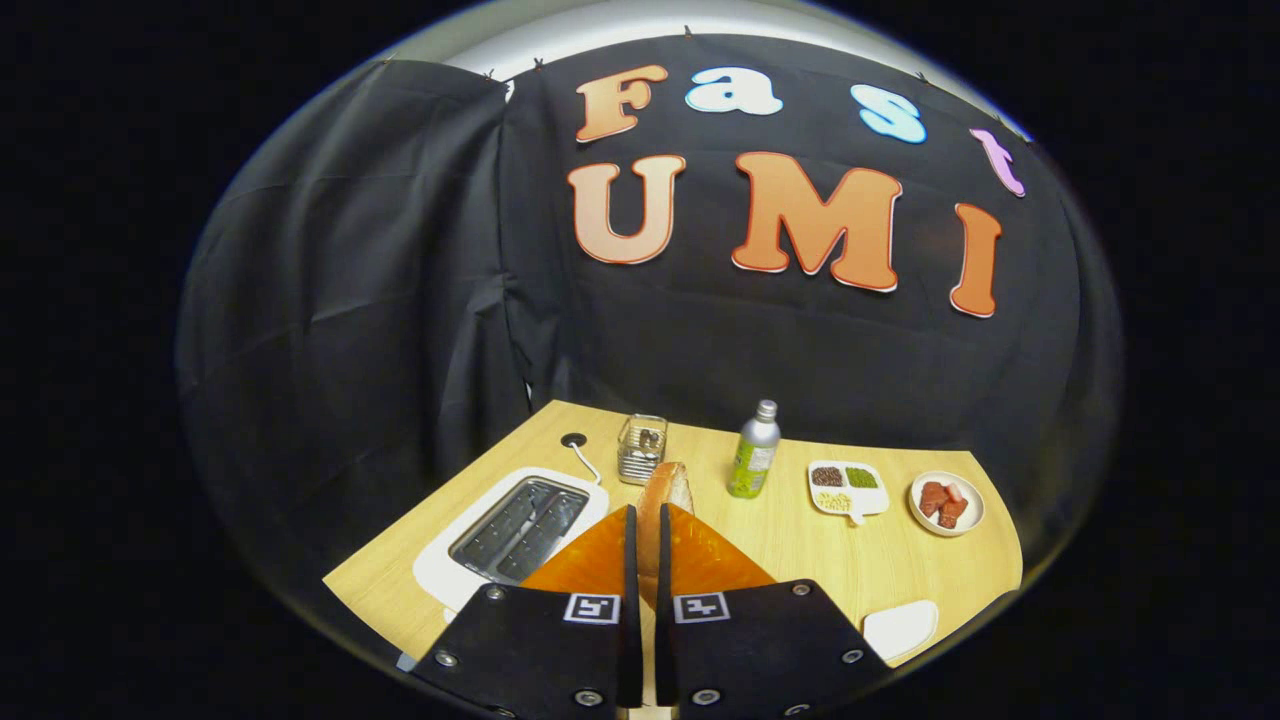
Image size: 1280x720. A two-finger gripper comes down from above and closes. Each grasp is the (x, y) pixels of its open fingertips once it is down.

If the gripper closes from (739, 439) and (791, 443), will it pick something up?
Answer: No

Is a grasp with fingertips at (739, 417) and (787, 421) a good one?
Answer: Yes

